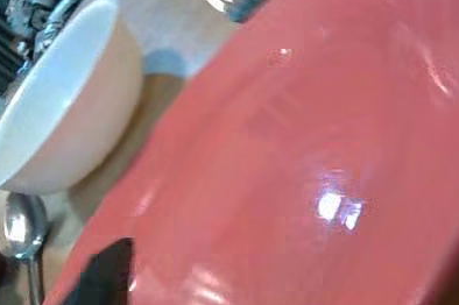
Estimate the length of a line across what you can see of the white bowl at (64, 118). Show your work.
Physical span ~ 11.7 cm
Endpoints: (16, 191), (126, 27)
Apparent span = sqrt((126 - 16)**2 + (191 - 27)**2) = 197 px
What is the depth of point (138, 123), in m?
0.276
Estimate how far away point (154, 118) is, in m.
0.265
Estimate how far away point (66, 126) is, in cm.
24.5
